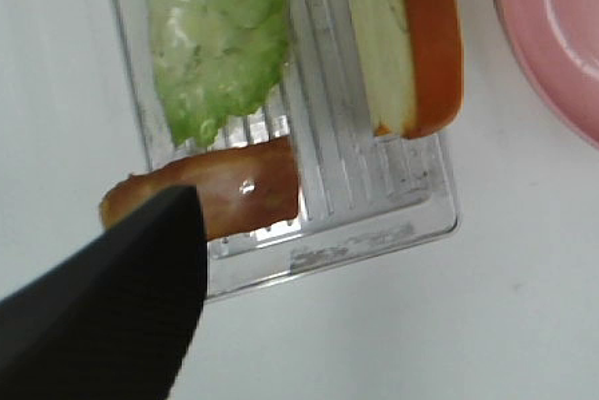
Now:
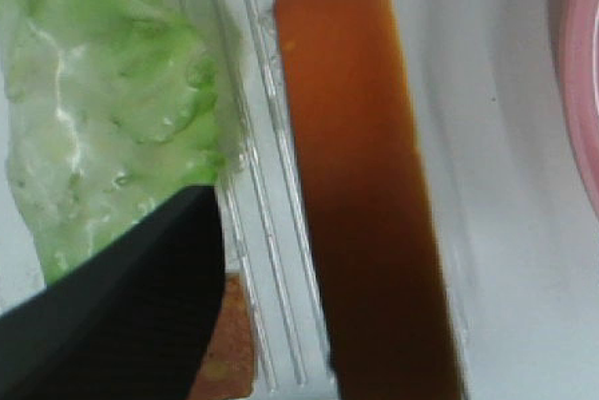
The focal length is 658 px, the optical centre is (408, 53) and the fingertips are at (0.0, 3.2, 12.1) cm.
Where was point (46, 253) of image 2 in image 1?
[173, 102]
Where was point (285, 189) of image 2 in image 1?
[320, 76]
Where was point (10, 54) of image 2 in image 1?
out of view
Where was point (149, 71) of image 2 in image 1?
out of view
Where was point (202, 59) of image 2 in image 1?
out of view
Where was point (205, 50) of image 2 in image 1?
out of view
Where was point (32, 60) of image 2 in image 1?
out of view
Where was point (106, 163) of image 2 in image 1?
[217, 40]
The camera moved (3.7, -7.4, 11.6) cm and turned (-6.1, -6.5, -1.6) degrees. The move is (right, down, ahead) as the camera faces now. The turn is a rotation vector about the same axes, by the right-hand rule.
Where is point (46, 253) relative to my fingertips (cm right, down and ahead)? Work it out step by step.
Match in image 1: (173, 102)
Lens distortion: small
With the camera's turn undone = (173, 102) rotated by (6.1, 6.5, 1.6) degrees = (254, 26)
Shift in y = 26 − 253 = -227 px
Pixels from centre = 26 − 53 = -27 px
Depth = (focal length × move down − pixels from centre × move ahead) / shift = (658 × (-7.4) − (-27) × 11.6) / (-227) = (-4869.2 − (-313.2)) / (-227) = -4556 / (-227) = 20.1 cm
Right of the camera ≈ -10.9 cm
Down from the camera ≈ 6.0 cm
From the fingertips = (right, down, depth) − fingertips = (-10.9, 6.0, 20.1) − (0.0, 3.2, 12.1) = (-10.9, 2.8, 8.0) cm
Is that point where the fingertips would close? no
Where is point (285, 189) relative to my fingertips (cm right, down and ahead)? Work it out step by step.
Match in image 1: (320, 76)
Lens distortion: small
With the camera's turn undone = (320, 76) rotated by (6.1, 6.5, 1.6) degrees = (395, 4)
Shift in y = 4 − 189 = -185 px
Pixels from centre = 4 − 53 = -49 px
Depth = (focal length × move down − pixels from centre × move ahead) / shift = (658 × (-7.4) − (-49) × 11.6) / (-185) = (-4869.2 − (-568.4)) / (-185) = -4300.8 / (-185) = 23.2 cm
Right of the camera = (x − centre x) × depth / focal length = (285 − 408) × 23.2 / 658 = -4.3 cm
Down from the camera = (y − centre y) × depth / focal length = (189 − 53) × 23.2 / 658 = 4.8 cm
From the fingertips = (right, down, depth) − fingertips = (-4.3, 4.8, 23.2) − (0.0, 3.2, 12.1) = (-4.3, 1.6, 11.1) cm
Is that point where the fingertips would close? no
